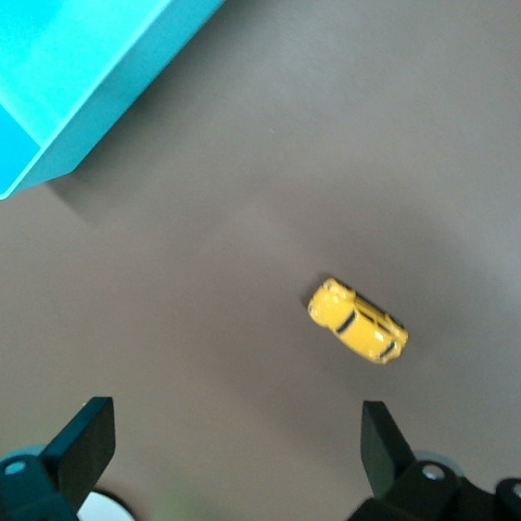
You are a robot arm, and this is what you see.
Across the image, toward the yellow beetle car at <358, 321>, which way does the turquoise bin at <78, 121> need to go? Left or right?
right

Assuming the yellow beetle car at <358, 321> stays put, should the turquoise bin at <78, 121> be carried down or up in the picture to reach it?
down

